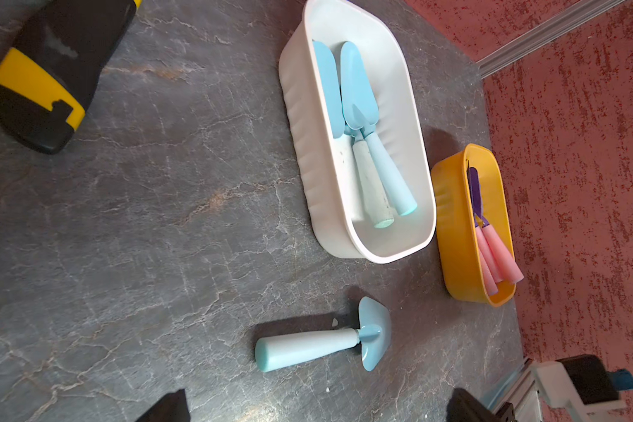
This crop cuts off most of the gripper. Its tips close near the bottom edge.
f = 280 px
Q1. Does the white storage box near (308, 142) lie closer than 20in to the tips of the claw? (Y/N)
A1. Y

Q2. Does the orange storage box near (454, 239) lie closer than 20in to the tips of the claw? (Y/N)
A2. Y

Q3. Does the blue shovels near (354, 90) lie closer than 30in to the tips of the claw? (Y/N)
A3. Y

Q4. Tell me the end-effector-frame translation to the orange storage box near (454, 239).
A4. 8.6in to the right, 4.0in down, 13.1in forward

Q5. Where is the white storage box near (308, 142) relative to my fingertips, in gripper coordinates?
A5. 0.2in to the left, 2.0in up, 8.6in forward

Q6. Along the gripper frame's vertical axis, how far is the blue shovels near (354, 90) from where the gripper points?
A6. 3.7in up

